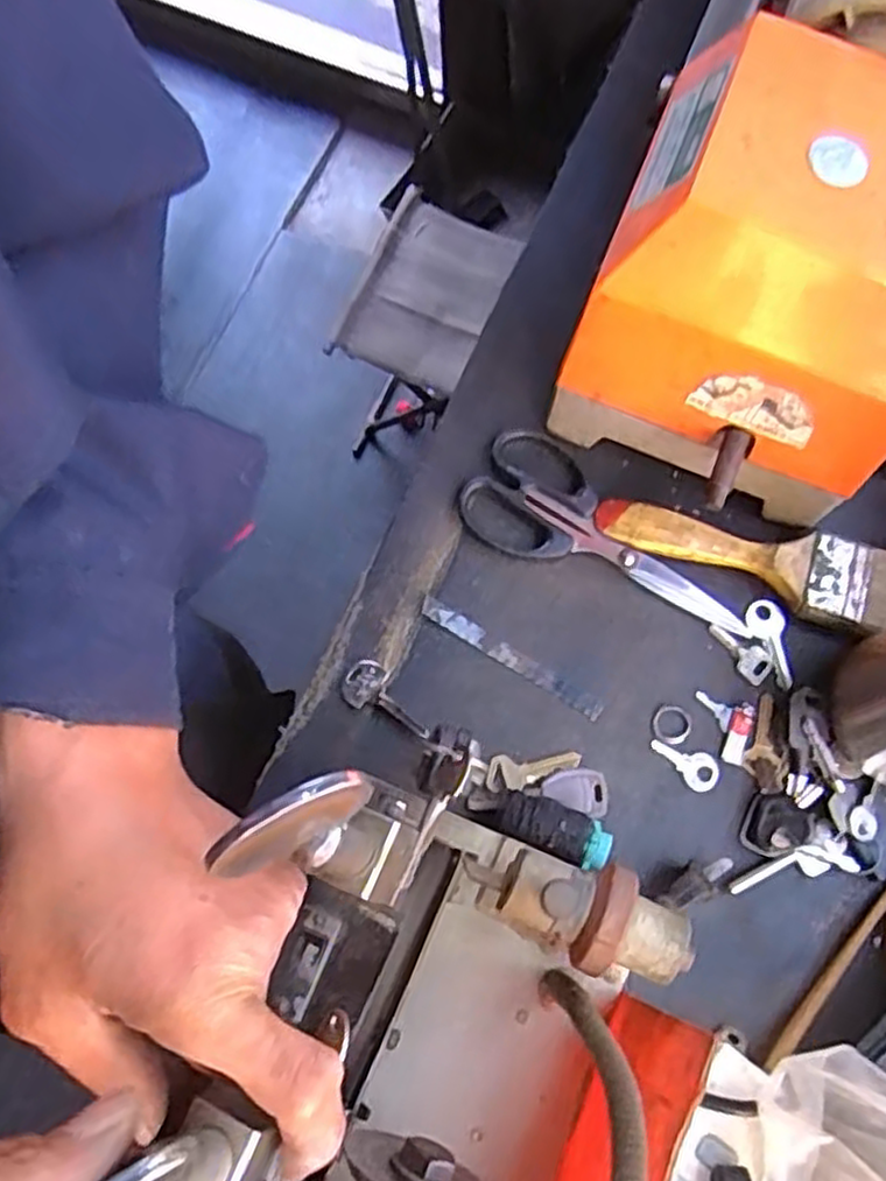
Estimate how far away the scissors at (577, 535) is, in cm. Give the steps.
Opposite edges: (507, 432), (737, 641)
Physical size across the line of sight ~ 16.7 cm
Apparent size = sqrt((737 - 507)**2 + (641 - 432)**2) = 311 px
Focal length ~ 840 px
Depth = focal length * physical size / apparent size = 840 * 16.7 / 311 = 45.1 cm
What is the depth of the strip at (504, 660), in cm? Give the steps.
Opposite edges: (423, 604), (602, 714)
Physical size across the line of sight ~ 11.0 cm
Apparent size = sqrt((602 - 423)**2 + (714 - 604)**2) = 210 px
Depth = focal length * physical size / apparent size = 840 * 11.0 / 210 = 44.0 cm
